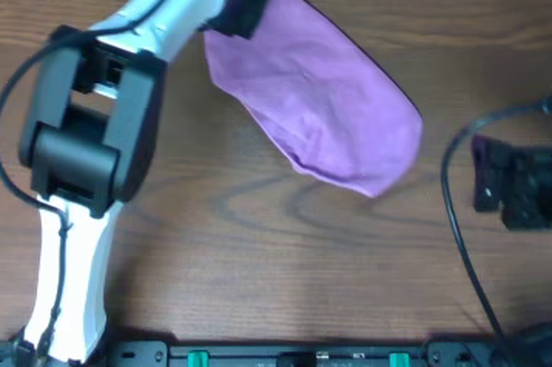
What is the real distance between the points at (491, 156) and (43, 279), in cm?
40.1
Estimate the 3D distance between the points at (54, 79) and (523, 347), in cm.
51.1
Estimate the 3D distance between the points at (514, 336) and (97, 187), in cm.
44.4
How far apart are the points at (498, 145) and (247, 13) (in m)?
0.401
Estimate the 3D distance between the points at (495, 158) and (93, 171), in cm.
32.2
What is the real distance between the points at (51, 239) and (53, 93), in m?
0.139
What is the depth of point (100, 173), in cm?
54.4
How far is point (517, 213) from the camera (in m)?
0.575
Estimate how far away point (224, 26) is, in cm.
87.9
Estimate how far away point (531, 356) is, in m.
0.680
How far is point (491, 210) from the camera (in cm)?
60.4
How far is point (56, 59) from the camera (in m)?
0.534
